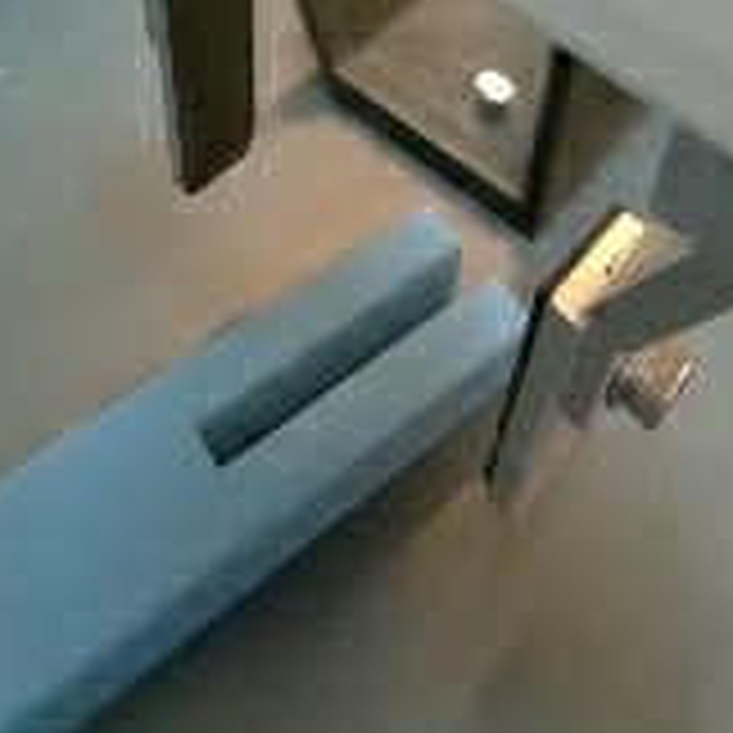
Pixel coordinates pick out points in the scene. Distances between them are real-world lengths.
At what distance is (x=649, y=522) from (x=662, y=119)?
12.0 centimetres

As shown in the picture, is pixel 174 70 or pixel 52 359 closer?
pixel 174 70

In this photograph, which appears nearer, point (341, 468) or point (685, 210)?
point (685, 210)

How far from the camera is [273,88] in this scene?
23.7 cm

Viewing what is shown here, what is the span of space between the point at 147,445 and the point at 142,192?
8.4 cm

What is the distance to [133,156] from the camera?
21.7 centimetres

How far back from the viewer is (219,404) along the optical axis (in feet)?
0.49

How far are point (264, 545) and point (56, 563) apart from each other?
4.0 centimetres

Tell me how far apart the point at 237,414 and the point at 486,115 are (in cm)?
11.2

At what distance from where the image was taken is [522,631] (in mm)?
146

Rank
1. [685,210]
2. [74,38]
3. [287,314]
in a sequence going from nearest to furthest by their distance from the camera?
[685,210], [287,314], [74,38]

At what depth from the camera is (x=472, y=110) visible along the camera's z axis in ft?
0.73

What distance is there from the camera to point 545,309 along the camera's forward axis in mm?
105

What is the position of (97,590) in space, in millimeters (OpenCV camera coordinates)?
(-51, 32, 127)

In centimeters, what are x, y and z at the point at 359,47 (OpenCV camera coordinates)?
(-0.3, -7.7, 23.7)

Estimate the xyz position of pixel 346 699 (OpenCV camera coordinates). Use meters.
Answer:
(-0.004, 0.049, 0.136)

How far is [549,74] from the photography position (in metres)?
0.18

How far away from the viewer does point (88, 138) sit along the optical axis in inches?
8.66

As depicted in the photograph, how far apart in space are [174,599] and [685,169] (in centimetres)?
9.7

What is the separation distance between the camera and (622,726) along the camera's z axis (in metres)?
0.14

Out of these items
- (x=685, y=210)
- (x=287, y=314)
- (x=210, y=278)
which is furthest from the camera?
(x=210, y=278)

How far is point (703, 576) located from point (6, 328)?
0.17 m

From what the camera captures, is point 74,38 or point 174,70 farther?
point 74,38
